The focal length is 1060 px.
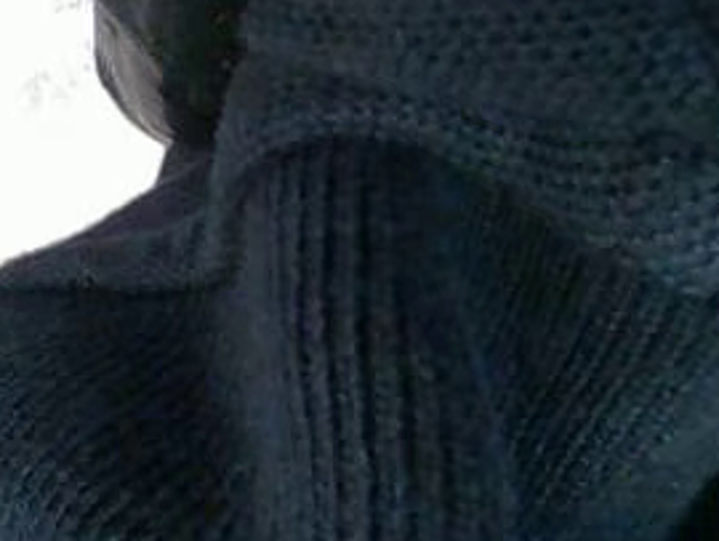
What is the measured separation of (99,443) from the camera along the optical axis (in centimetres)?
6.1

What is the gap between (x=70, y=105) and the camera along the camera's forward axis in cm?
92.8

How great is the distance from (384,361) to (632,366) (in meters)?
0.014

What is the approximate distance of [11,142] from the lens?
955 mm

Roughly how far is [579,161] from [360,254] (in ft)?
0.041

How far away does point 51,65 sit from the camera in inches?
35.96

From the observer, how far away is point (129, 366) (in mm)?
64

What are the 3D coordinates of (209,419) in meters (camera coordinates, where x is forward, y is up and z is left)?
(0.062, -0.009, 0.009)

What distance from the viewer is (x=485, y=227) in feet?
0.196

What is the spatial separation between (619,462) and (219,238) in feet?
0.086

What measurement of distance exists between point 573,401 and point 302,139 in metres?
0.021

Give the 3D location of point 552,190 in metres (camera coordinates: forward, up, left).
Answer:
(0.058, 0.004, -0.010)

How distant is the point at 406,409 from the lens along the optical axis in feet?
0.188

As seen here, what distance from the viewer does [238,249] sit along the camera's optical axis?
0.063 metres

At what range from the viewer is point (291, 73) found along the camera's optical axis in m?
0.060

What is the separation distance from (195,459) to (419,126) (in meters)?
0.023

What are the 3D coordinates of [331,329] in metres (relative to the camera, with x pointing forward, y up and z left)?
(0.058, -0.003, 0.002)
